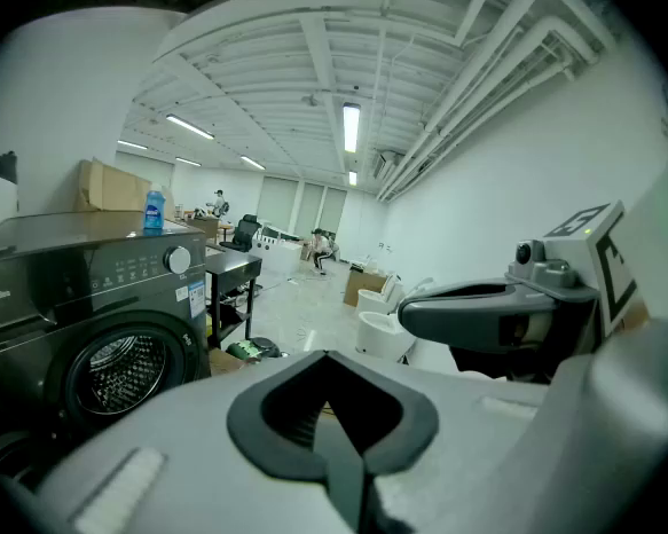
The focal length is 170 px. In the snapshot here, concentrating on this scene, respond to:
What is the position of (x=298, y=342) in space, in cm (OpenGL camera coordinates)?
(-35.1, -75.7, -163.5)

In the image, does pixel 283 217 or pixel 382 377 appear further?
pixel 283 217

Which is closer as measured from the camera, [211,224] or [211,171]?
[211,224]

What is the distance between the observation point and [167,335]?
0.317 m

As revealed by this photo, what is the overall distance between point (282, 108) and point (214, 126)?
1.775 meters

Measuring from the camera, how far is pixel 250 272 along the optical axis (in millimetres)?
1117

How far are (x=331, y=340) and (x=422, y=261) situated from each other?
143.9 centimetres

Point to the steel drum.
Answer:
(128, 372)

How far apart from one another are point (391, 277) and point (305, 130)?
114.09 inches

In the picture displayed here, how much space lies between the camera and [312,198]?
14.697 feet

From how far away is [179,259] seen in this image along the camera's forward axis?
306 millimetres

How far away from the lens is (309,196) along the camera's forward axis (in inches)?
176.10

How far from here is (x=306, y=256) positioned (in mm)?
4435

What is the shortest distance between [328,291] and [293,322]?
1250 millimetres

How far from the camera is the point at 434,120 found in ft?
3.763

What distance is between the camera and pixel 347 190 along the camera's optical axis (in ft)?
14.586

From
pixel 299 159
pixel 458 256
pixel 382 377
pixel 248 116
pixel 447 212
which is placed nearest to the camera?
pixel 382 377

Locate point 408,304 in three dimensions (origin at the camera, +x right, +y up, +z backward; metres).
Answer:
(0.052, -0.026, -0.114)
